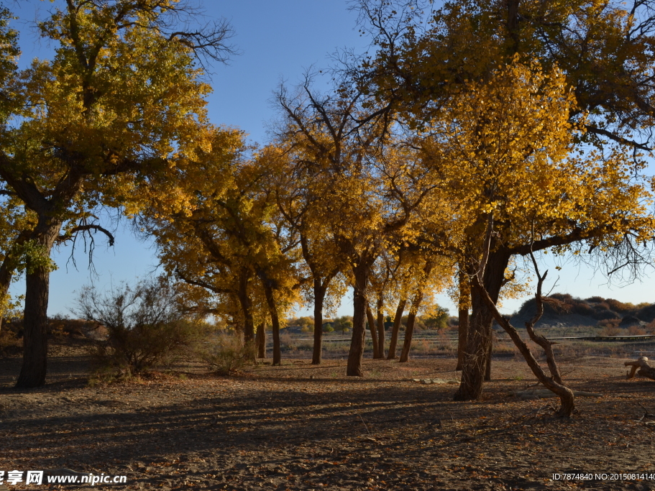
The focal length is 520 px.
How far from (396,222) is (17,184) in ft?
31.6

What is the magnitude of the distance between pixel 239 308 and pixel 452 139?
57.6 ft

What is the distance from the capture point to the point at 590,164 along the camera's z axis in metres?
8.63

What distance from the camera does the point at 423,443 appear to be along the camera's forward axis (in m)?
6.86

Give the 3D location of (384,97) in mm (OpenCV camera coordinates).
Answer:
(1184, -3078, 10860)

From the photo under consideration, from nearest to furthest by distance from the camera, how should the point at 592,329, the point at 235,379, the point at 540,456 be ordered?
the point at 540,456 < the point at 235,379 < the point at 592,329

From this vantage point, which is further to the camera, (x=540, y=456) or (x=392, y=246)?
(x=392, y=246)

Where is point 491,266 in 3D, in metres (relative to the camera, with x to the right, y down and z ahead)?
(3.51, 0.45, 11.11)

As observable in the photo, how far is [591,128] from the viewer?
35.7 feet

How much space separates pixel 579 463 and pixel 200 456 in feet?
14.4

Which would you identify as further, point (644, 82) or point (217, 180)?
point (217, 180)

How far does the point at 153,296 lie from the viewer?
1328cm

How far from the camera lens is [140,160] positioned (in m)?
13.3

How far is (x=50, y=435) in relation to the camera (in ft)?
25.9

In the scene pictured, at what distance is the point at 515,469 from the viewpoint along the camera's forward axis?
548cm

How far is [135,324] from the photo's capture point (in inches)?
511

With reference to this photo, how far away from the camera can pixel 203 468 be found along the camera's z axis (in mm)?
5966

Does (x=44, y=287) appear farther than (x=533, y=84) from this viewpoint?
Yes

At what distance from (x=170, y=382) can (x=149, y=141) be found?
6.00m

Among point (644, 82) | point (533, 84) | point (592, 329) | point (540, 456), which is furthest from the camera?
point (592, 329)

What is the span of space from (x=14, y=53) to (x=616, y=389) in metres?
17.3

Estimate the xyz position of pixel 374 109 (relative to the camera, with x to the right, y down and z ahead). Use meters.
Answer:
(1.14, -3.25, 12.49)

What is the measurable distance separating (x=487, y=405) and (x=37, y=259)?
10.2 meters
